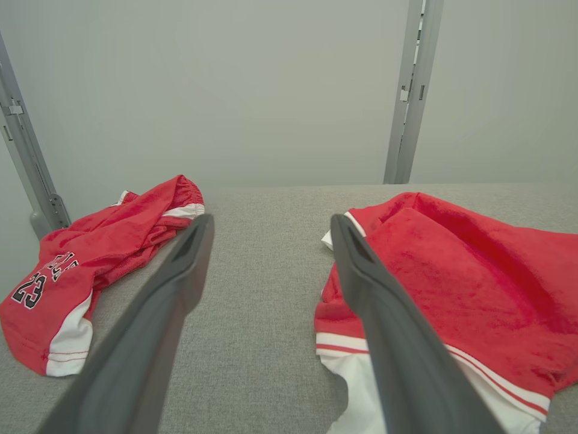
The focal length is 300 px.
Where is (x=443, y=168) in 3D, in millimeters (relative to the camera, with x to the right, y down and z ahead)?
(422, -134, 843)

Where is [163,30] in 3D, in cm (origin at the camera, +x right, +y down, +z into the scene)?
(-29.1, -43.6, 63.6)

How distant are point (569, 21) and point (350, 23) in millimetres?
508

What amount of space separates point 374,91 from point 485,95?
0.277 metres

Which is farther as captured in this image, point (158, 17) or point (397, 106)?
point (397, 106)

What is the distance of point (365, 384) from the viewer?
20.4 centimetres

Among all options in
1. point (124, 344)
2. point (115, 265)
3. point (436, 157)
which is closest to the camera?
point (124, 344)

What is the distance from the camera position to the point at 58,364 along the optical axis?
0.703ft

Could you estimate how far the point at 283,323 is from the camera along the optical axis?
262 millimetres

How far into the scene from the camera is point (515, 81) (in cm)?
74.2

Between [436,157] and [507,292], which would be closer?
[507,292]

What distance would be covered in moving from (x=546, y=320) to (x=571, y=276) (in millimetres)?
49

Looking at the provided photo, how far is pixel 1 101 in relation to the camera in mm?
596

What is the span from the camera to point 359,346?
0.763ft

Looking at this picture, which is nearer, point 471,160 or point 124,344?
point 124,344

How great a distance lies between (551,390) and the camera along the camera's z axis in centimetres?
21.0

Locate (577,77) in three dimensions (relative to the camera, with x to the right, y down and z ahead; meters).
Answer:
(0.710, -0.343, 0.741)

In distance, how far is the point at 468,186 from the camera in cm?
53.4

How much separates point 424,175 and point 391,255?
67.3 cm

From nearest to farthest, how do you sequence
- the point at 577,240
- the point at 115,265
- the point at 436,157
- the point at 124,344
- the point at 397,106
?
the point at 124,344, the point at 115,265, the point at 577,240, the point at 397,106, the point at 436,157

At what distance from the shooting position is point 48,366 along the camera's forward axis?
8.41 inches

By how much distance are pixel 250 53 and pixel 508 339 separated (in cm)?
70.0

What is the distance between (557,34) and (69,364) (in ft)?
3.541
